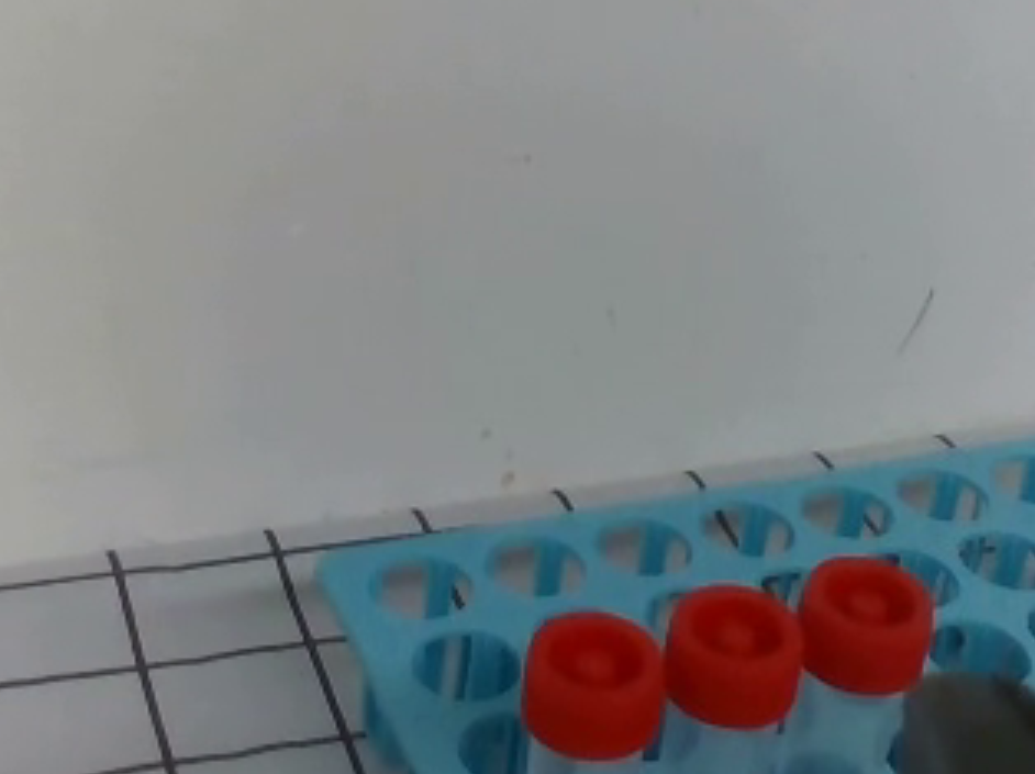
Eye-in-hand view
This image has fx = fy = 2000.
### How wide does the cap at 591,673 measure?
roughly 2.9 centimetres

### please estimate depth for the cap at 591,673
roughly 43.6 centimetres

